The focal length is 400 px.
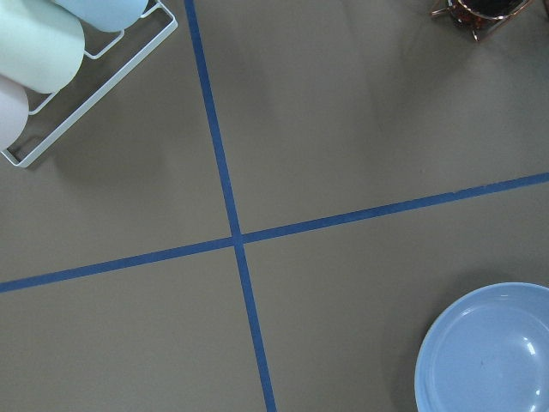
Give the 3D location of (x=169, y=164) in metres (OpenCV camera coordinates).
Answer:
(-0.105, -0.043, 0.400)

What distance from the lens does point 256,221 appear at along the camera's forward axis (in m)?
0.402

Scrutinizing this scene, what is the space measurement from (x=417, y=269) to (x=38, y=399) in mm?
409

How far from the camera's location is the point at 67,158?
39.8 centimetres

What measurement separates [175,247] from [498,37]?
1.278ft

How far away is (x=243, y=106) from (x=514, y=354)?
37.6 centimetres

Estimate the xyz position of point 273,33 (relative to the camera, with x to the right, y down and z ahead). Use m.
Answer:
(-0.001, -0.174, 0.397)

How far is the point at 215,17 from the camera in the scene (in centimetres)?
39.6

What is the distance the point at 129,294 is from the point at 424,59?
1.248 ft

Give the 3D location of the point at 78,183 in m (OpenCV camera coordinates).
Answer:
(-0.196, -0.025, 0.399)

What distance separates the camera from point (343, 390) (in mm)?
409

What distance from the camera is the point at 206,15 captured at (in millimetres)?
396

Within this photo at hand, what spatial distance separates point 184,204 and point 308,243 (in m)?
0.132

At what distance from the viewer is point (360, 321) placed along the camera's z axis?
0.407 meters

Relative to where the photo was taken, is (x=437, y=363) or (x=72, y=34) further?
(x=437, y=363)

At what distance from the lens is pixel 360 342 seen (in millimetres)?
408

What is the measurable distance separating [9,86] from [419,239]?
0.392m

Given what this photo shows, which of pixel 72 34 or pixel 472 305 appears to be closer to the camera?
pixel 72 34

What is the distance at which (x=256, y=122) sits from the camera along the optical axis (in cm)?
40.0

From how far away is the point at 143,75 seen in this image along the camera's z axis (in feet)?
1.301
